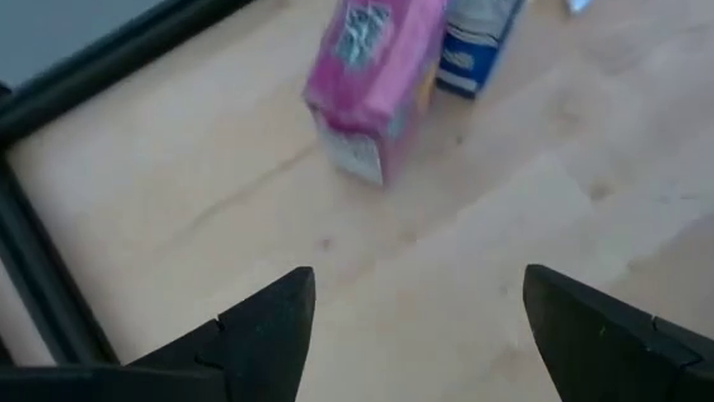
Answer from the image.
How far off is the point at (641, 75) from whoever took this picture?
a: 38.6 centimeters
b: 27.4 centimeters
c: 19.5 centimeters
b
Checking: how far is the point at (60, 65) from my camera right now?
a: 42.9 centimeters
b: 27.4 centimeters
c: 17.5 centimeters
b
Looking at this photo, what's the depth of the point at (652, 240)?
a: 94.5 centimeters
b: 48.8 centimeters
c: 25.2 centimeters
d: 182.9 centimeters
c
Between the point at (434, 372) and the point at (6, 232), how far is it?
a: 59.2 centimeters
b: 39.9 centimeters
c: 87.8 centimeters
d: 26.9 centimeters
d
